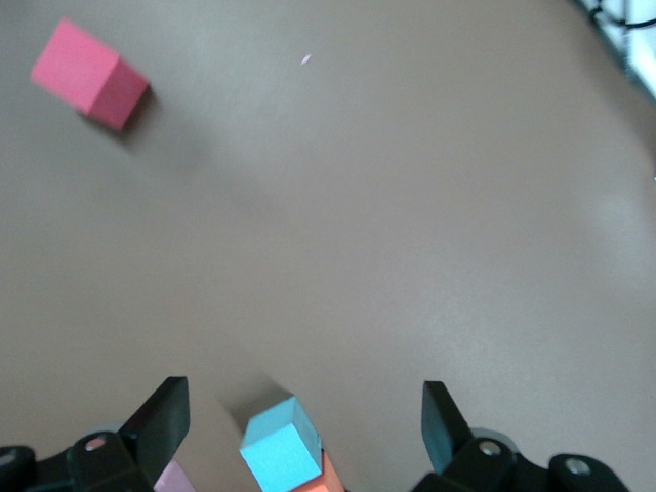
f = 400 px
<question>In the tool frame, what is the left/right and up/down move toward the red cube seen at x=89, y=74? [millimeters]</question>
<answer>Shift 207 millimeters left and 203 millimeters up.</answer>
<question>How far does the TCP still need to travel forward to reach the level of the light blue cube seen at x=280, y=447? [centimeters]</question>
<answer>Something like 19.6 centimeters.</answer>
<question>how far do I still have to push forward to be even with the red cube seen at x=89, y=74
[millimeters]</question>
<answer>The red cube seen at x=89, y=74 is 207 millimeters ahead.</answer>
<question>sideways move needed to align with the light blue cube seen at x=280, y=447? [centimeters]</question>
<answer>Close to 3.8 centimeters left.</answer>
